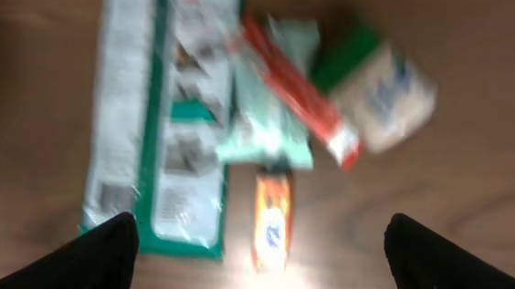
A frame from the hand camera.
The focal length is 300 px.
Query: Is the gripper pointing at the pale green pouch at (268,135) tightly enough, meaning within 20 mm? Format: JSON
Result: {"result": false}
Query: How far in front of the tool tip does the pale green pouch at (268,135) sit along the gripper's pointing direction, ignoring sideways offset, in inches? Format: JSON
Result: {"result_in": 6.1}
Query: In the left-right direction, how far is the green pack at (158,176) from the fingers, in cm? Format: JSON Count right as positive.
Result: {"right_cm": -9.4}
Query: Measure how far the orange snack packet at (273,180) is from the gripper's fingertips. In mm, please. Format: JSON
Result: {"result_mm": 142}
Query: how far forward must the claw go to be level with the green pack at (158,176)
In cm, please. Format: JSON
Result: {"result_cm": 15.7}
